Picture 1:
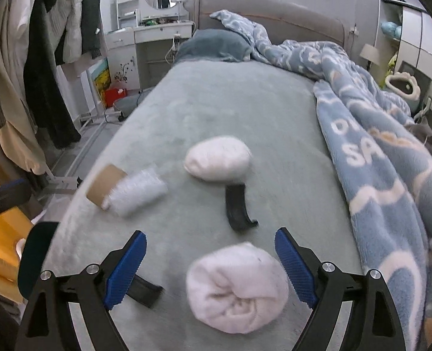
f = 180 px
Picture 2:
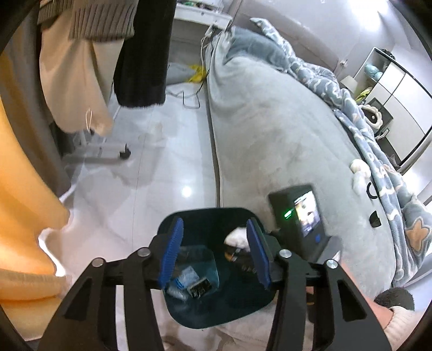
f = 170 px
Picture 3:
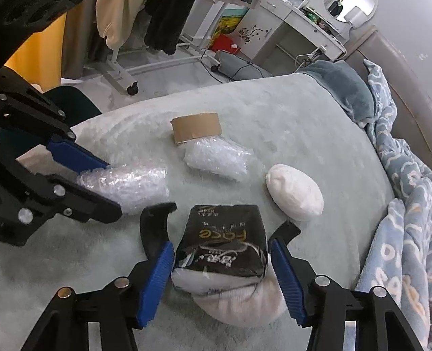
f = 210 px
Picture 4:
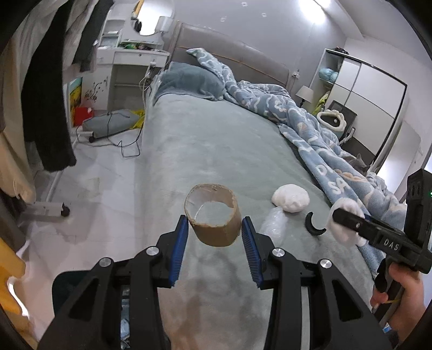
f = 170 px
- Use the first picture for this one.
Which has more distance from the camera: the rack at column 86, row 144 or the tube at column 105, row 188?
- The rack.
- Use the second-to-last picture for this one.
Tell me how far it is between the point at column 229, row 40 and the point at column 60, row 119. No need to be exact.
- 1592 mm.
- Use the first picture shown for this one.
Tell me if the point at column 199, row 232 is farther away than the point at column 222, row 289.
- Yes.
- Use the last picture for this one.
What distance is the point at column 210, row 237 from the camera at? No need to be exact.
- 114 mm.
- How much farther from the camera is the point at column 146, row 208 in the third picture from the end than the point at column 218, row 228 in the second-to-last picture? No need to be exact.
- 421 mm.
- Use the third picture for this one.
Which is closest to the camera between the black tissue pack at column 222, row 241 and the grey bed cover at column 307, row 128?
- The black tissue pack.
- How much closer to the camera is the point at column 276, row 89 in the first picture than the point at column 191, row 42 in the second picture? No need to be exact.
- 722 mm.
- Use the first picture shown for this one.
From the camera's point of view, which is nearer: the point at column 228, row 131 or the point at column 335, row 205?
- The point at column 335, row 205.
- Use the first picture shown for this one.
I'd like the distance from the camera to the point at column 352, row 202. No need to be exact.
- 179 mm.
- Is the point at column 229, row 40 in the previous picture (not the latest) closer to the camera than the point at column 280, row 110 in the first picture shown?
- No.
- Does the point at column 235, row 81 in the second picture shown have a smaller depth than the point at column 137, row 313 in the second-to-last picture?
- No.
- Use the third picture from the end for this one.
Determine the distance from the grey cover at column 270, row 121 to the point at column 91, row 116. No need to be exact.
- 447 mm.
